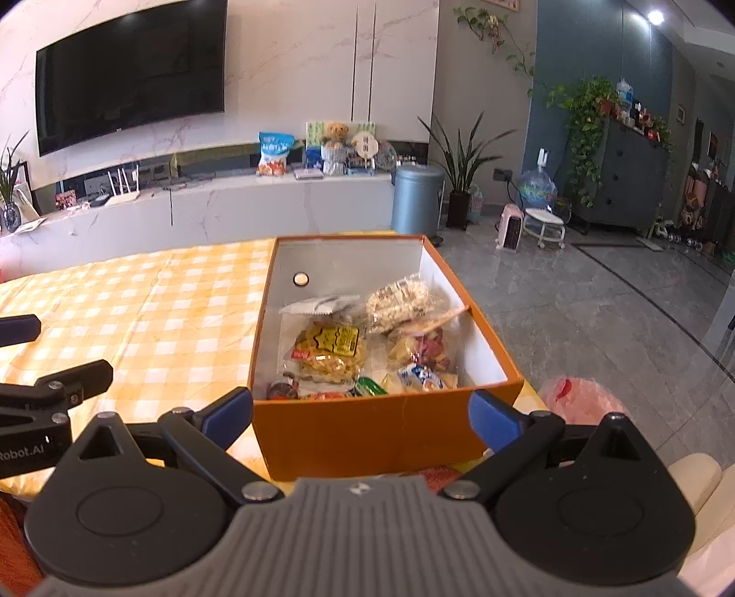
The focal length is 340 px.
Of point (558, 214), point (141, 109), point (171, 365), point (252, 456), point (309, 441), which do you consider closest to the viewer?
point (309, 441)

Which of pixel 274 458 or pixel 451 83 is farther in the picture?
pixel 451 83

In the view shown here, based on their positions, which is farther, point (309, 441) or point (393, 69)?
point (393, 69)

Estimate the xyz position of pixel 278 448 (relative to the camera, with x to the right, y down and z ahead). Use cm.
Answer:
(-7.0, 11.6, 26.7)

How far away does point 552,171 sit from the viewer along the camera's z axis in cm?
213.1

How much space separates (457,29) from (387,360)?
2.153m

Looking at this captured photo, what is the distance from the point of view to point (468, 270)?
1.557m

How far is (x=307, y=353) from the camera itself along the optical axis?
0.391m

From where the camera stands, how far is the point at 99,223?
1398 mm

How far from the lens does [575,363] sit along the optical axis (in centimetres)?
105.2

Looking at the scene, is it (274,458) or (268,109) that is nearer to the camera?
(274,458)

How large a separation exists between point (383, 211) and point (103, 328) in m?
1.557

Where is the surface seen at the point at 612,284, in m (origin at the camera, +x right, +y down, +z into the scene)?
(1.412, -0.142, 1.576)

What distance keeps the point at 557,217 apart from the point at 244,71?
6.777 ft

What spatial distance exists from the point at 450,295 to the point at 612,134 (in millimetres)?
2520

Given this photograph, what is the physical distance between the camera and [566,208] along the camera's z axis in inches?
75.67

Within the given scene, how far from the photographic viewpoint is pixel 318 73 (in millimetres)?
1531

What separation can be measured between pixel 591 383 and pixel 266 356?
2.179 feet

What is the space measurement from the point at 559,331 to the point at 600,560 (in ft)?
4.540

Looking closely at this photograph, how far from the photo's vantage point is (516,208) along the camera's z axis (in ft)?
5.671

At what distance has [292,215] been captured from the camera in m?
1.700

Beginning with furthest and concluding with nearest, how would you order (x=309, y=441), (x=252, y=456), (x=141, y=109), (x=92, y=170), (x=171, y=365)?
(x=92, y=170)
(x=141, y=109)
(x=171, y=365)
(x=252, y=456)
(x=309, y=441)

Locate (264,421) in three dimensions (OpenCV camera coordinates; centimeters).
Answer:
(-7.4, 8.5, 24.7)
